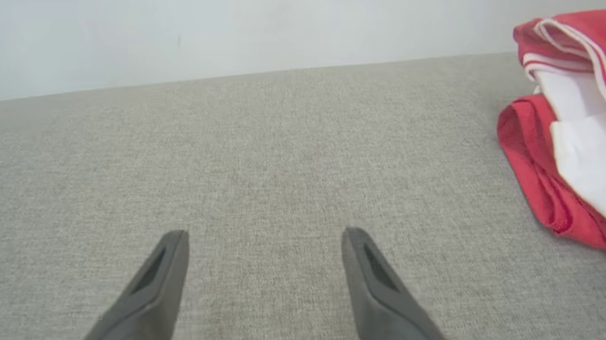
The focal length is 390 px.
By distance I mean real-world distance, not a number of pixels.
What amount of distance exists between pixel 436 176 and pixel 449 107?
0.090m

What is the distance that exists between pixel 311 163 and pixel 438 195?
0.238ft

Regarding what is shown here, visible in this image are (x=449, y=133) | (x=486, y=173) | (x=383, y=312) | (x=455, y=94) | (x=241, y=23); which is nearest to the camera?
(x=383, y=312)

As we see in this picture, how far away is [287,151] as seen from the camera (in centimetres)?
24.2

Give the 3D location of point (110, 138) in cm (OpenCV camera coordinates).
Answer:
(-13.7, -2.3, 27.0)

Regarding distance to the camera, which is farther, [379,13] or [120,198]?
[379,13]

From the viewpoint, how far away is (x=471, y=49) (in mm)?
568

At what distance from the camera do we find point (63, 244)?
180 mm

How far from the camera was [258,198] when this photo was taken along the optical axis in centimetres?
20.4

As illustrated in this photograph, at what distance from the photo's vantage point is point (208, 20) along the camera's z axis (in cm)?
53.2

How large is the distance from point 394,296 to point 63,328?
137 mm

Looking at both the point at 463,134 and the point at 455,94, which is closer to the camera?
the point at 463,134

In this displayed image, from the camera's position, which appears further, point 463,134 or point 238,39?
point 238,39

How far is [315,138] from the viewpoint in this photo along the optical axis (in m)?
0.254

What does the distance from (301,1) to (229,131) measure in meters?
0.324

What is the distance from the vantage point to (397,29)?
1.807 feet

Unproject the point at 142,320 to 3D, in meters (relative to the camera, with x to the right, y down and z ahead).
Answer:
(-0.034, 0.032, 0.076)

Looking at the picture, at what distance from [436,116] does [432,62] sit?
128 mm

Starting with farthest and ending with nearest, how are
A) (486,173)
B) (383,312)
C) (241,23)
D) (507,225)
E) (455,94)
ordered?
1. (241,23)
2. (455,94)
3. (486,173)
4. (507,225)
5. (383,312)

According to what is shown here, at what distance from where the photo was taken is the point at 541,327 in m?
0.140

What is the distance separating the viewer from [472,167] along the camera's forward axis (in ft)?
0.725

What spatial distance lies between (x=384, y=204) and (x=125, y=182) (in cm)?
14.8

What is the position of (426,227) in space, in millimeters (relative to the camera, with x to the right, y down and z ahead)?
(58, 27, 183)
